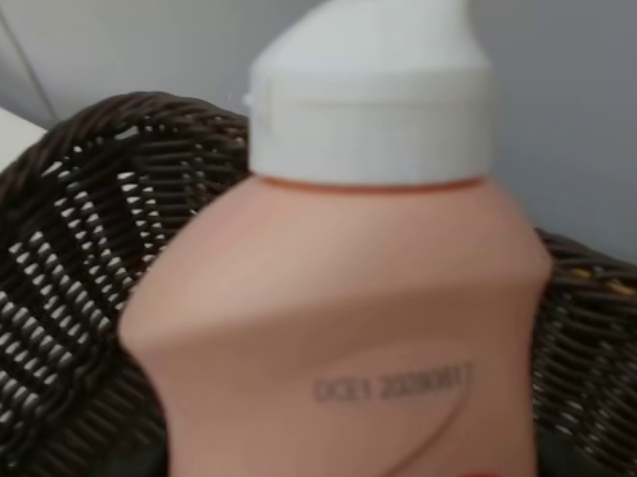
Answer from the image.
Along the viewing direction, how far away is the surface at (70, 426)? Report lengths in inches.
Looks like 13.3 in.
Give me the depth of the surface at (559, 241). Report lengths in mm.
Estimated at 261 mm.
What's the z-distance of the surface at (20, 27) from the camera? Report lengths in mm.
The camera is 465 mm from the surface at (20, 27).
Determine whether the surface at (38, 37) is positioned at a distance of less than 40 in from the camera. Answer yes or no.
Yes.
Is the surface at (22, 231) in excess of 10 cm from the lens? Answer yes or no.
Yes.
